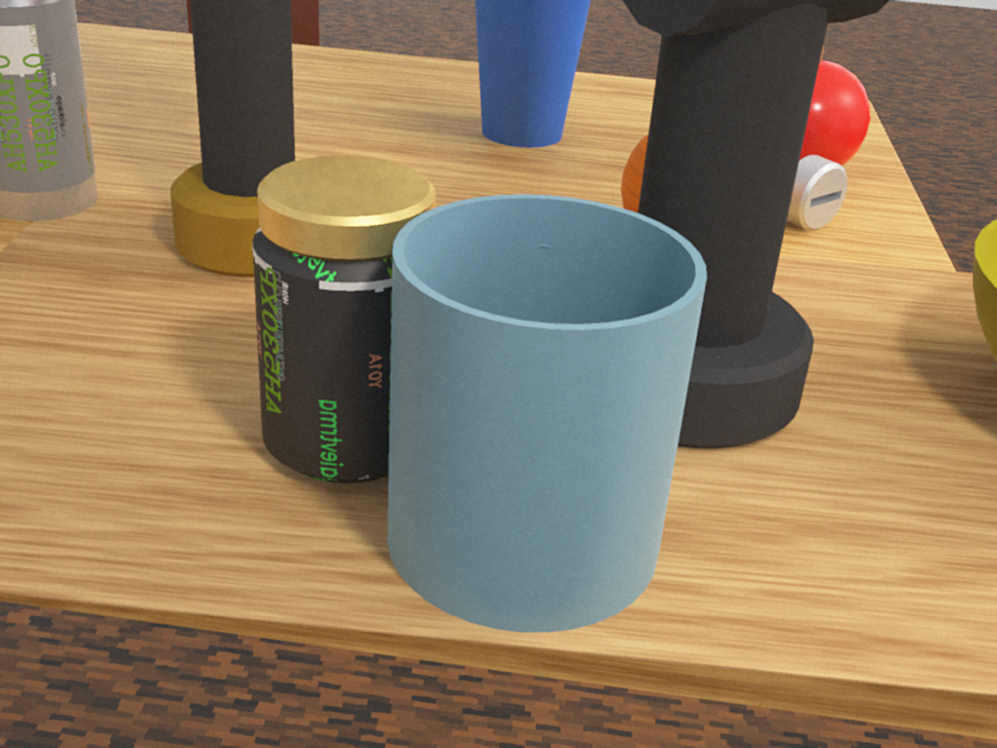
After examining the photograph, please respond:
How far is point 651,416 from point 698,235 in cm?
11.3

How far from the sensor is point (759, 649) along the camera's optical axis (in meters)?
0.345

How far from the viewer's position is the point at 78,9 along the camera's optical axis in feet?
12.227

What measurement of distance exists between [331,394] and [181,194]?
196mm

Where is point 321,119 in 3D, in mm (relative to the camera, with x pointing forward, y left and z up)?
(731, 112, 162)

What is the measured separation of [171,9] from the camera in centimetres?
380.1

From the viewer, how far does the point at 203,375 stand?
457 mm

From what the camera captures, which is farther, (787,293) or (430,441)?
(787,293)

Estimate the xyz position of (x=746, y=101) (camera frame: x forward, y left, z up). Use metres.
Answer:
(0.383, -0.082, 0.090)

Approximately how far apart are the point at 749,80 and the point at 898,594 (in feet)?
0.571

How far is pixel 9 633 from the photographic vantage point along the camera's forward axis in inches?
52.83

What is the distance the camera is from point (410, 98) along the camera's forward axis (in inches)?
30.63

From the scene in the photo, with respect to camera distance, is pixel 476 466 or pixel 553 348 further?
pixel 476 466

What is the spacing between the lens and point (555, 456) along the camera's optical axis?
31.2cm

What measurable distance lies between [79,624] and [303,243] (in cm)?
114.8

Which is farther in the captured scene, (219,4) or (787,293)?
(787,293)

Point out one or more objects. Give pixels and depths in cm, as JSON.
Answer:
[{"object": "mug", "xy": [535, 407], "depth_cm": 30.3}]

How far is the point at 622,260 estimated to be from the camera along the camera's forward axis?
367 mm
